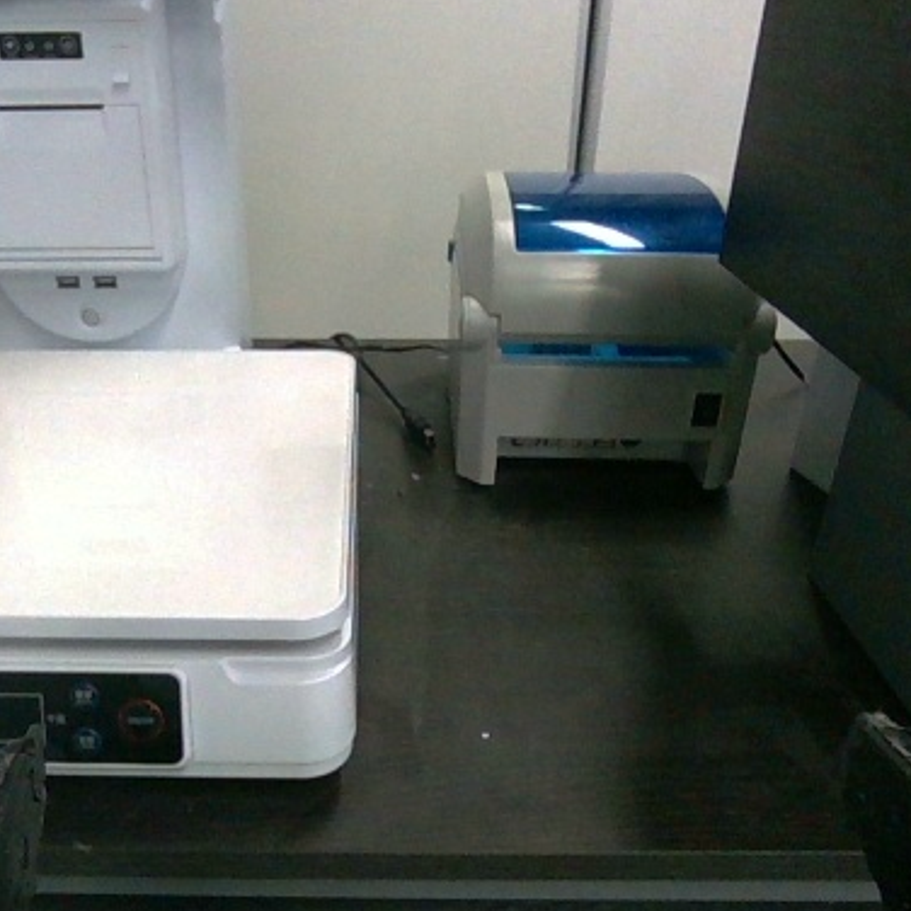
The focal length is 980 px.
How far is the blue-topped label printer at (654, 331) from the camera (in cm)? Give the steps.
Actual size ≈ 18.5 cm
Edge pixels: (455, 328), (774, 334)
Size in pixels = √((774 - 455)² + (334 - 328)²) = 319 px
Depth = focal length · actual size / size in pixels = 980 · 18.5 / 319 = 56.8 cm
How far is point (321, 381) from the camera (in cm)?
53.9
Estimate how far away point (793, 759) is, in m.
0.403
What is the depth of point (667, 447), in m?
0.613
